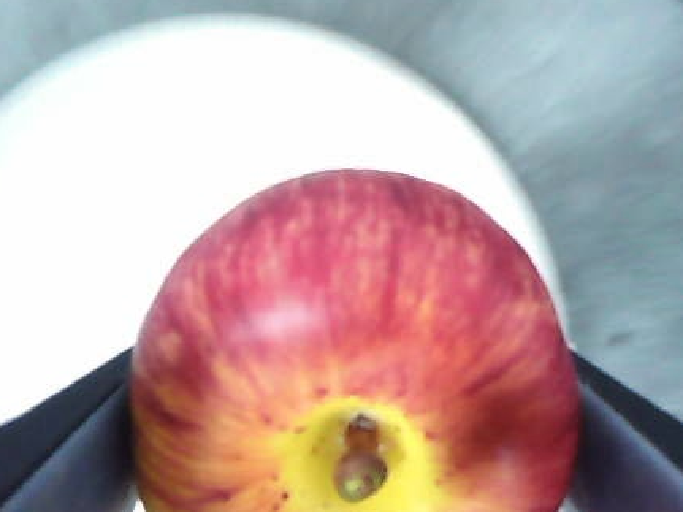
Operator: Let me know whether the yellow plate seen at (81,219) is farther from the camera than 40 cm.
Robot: no
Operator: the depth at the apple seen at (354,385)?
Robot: around 9.0 cm
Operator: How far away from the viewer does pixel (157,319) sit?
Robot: around 10.0 cm
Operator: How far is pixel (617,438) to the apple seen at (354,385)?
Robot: around 3.9 cm
